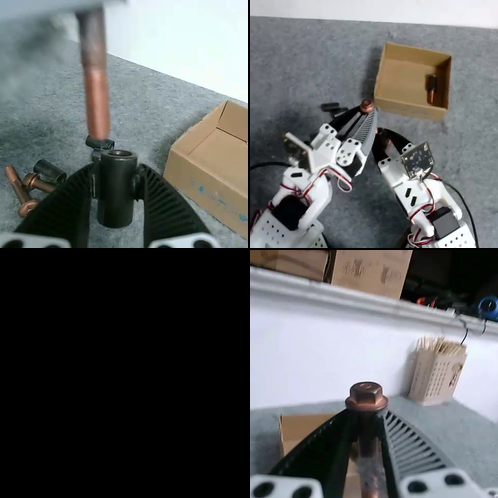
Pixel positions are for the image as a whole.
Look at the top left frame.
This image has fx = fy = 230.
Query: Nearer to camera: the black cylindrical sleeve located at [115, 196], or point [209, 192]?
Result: the black cylindrical sleeve located at [115, 196]
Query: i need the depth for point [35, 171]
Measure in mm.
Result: 266 millimetres
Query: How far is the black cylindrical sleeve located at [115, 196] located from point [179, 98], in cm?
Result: 34.2 centimetres
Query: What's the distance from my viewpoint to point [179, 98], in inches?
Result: 16.9 inches
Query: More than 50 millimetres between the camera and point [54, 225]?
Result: yes
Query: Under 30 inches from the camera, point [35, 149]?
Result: yes
